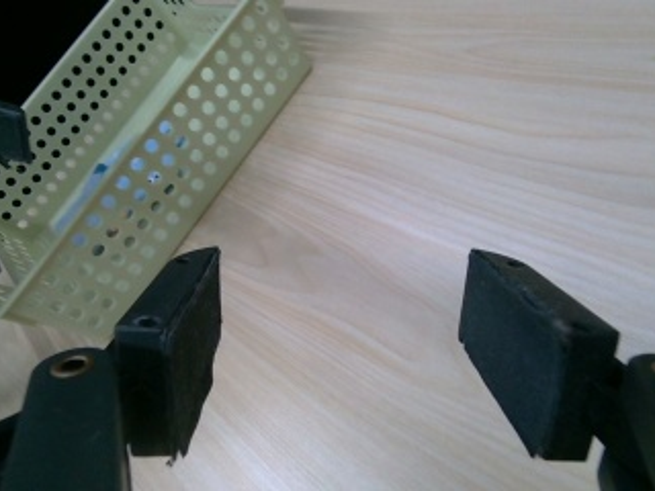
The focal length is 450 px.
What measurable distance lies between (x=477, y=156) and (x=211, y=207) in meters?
0.191

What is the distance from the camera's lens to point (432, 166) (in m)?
0.262

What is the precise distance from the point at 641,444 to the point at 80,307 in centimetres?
30.6

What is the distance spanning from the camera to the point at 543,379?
74mm

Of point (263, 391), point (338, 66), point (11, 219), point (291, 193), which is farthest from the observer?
point (11, 219)

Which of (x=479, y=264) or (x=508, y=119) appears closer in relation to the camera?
(x=479, y=264)

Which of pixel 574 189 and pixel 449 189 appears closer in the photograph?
pixel 574 189

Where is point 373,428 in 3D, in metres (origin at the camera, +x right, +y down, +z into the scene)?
(0.021, 0.086, 0.211)

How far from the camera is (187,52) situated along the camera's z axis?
0.459 meters

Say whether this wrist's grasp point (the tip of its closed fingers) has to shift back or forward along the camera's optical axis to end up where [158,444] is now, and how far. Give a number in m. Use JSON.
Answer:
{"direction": "back", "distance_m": 0.044}

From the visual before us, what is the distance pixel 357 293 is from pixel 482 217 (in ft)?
0.250

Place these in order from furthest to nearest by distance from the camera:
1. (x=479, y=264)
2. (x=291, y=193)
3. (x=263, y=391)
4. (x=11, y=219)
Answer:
(x=11, y=219), (x=291, y=193), (x=263, y=391), (x=479, y=264)

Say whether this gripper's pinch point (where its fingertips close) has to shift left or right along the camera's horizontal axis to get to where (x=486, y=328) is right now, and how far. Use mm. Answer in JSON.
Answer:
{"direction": "right", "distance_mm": 31}

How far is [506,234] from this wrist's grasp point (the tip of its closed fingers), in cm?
14.2

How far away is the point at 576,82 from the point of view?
0.807ft

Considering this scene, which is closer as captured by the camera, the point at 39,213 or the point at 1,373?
the point at 1,373

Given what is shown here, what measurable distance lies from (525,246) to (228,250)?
185 millimetres

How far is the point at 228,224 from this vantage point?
317mm

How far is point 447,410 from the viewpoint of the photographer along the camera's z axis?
0.658ft

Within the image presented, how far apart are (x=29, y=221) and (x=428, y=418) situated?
0.411 m

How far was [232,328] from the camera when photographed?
0.274 metres

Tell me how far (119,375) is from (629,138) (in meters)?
0.244

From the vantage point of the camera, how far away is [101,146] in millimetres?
440

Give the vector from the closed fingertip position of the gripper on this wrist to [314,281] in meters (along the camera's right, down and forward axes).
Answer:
(-0.010, 0.015, 0.150)

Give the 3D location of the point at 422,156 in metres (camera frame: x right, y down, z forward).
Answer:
(0.056, -0.053, 0.269)

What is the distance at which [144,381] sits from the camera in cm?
6.6

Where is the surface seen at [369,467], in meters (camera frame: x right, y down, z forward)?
(0.019, 0.101, 0.204)
